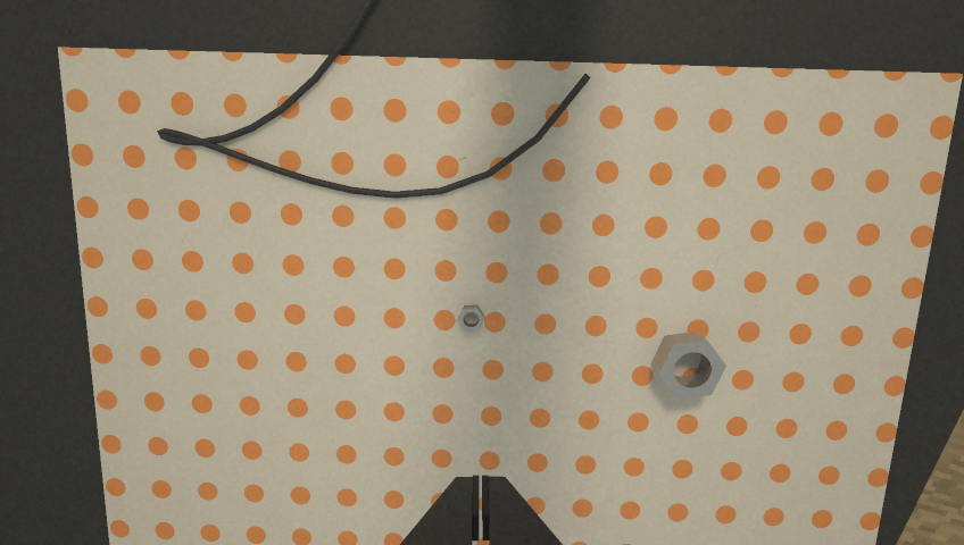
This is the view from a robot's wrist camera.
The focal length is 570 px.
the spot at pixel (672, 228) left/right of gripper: Right
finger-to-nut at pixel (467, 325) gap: 25.9 centimeters
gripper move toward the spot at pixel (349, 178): 8.6 centimeters to the left; 5.5 centimeters up; 26.6 centimeters forward
